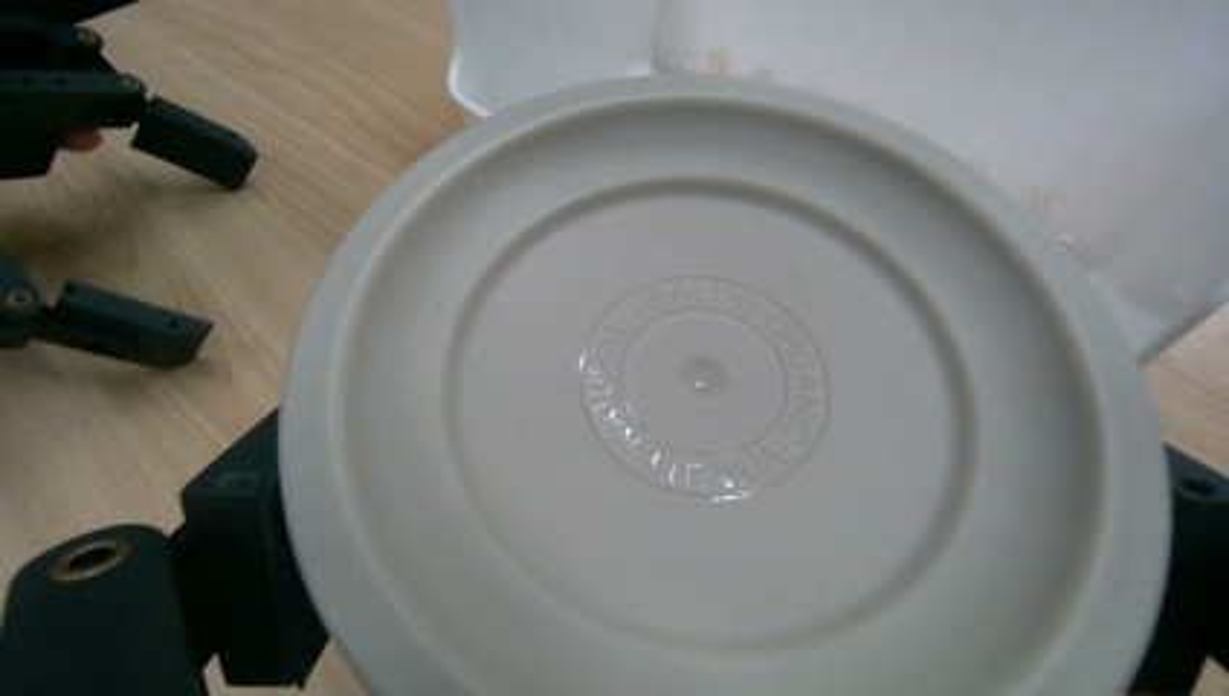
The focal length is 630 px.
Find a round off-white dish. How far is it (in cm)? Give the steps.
Position in the image: (723, 436)
Edge pixels: (288, 387), (1143, 387)
Apparent size = 1143 − 288 = 855 px
Real size ≈ 9.3 cm
Distance from the camera = focal length × real size ÷ apparent size = 630 × 9.3 ÷ 855 = 6.9 cm
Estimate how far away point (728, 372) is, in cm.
7.7
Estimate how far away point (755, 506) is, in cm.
7.0
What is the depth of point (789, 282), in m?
0.083
